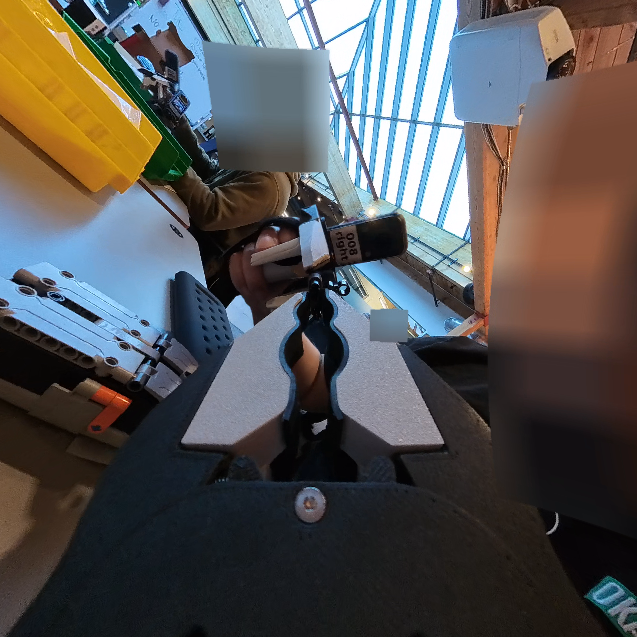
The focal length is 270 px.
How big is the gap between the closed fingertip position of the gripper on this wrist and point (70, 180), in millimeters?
379

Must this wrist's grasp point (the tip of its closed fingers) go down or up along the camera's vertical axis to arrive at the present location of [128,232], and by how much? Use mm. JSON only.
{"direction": "up", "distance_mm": 105}

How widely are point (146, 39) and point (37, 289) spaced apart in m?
2.133

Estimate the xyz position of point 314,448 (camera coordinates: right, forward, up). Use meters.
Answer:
(-0.006, 0.336, -0.164)

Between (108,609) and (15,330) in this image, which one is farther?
(15,330)

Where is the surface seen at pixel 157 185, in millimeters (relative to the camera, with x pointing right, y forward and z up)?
(-420, 697, 346)

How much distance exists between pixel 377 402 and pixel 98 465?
17.2 centimetres

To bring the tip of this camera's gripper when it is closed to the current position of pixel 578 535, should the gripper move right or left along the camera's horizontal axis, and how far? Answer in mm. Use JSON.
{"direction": "right", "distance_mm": 201}

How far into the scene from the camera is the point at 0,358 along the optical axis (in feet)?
0.399

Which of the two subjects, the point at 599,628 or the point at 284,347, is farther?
the point at 284,347

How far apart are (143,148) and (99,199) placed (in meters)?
0.094

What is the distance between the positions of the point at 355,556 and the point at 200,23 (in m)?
7.026

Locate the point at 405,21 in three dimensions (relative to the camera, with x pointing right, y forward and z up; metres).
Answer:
(1.469, 4.508, 5.006)

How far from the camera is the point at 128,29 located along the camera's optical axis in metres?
2.447

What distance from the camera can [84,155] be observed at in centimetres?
32.6

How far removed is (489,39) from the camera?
160.1 cm

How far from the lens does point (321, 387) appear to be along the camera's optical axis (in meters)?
0.418

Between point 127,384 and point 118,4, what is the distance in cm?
774.0

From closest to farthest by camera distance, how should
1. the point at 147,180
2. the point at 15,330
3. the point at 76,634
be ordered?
the point at 76,634
the point at 15,330
the point at 147,180

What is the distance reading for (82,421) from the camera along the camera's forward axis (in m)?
0.137

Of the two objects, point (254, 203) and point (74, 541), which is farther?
point (254, 203)

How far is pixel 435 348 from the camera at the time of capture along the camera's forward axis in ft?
1.237

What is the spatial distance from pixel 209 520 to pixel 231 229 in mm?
1109

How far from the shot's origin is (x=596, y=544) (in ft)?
0.652

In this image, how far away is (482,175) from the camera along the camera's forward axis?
107.77 inches

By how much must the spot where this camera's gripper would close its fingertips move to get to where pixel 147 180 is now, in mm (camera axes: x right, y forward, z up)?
(-415, 498, 322)

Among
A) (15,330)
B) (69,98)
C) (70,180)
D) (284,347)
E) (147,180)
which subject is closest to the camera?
(284,347)
